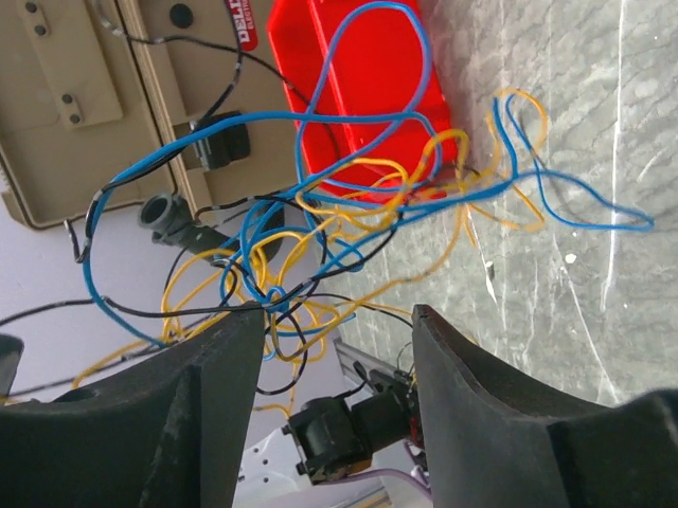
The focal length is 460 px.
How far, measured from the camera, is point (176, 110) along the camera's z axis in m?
0.48

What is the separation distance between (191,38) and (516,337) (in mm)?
434

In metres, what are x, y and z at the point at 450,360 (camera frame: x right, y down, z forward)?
(0.022, 0.021, 0.091)

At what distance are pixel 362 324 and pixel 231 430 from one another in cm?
57.5

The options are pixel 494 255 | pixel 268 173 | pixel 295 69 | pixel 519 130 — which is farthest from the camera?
pixel 268 173

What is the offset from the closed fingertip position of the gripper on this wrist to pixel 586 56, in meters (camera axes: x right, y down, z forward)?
(0.114, -0.109, 0.056)

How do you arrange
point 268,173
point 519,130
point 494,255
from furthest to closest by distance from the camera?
point 268,173 > point 494,255 > point 519,130

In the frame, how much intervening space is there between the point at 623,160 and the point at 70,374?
2.664ft

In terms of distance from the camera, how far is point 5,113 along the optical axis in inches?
26.11

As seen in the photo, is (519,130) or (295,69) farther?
(295,69)

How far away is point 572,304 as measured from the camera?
262 millimetres

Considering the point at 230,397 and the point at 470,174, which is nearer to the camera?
the point at 230,397

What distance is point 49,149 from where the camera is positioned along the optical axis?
0.69 m

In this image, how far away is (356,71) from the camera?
291 millimetres

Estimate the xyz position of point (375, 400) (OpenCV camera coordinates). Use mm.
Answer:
(46, 181, 567)

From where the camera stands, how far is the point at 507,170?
0.914 feet

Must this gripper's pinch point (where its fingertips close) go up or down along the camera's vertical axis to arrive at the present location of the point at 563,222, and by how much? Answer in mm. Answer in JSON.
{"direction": "up", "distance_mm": 35}

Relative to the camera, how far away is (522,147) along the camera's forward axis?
261 mm

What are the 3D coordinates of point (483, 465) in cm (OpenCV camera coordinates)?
(2.0, 2.9, 6.3)

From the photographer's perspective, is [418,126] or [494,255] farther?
[494,255]

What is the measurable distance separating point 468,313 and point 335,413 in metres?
0.23

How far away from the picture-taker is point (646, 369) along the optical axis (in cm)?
22.7

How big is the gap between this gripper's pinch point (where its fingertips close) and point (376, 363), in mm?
528

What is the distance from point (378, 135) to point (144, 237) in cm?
59.8

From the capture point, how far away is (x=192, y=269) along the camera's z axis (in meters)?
0.80

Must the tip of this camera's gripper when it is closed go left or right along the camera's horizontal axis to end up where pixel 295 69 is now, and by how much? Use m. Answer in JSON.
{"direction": "left", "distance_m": 0.036}

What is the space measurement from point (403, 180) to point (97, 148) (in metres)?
0.60
